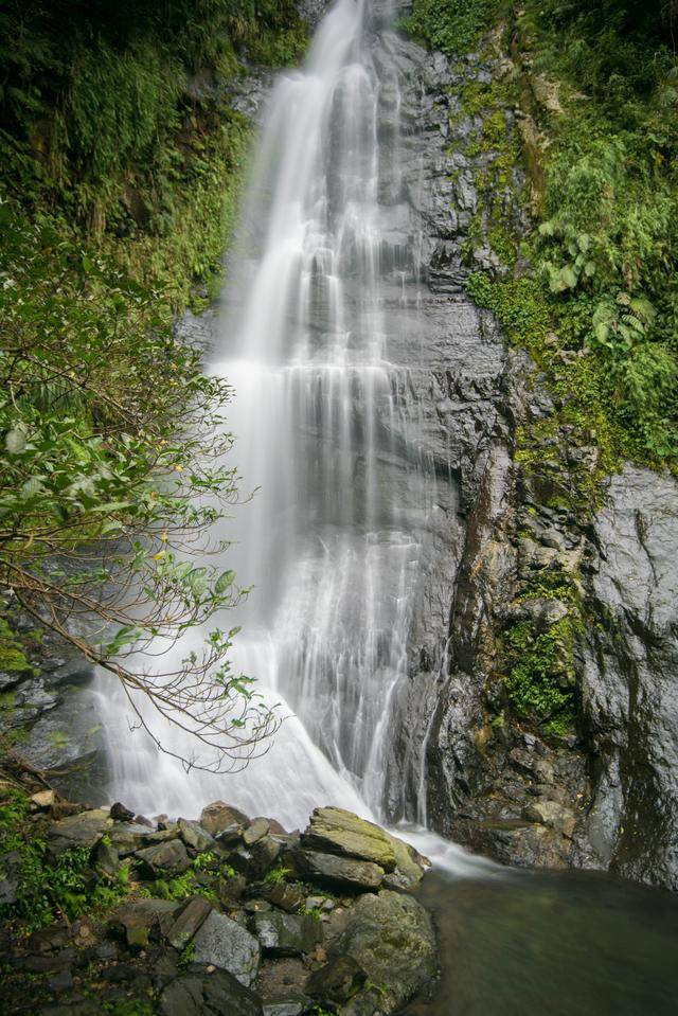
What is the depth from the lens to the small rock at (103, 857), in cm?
471.1
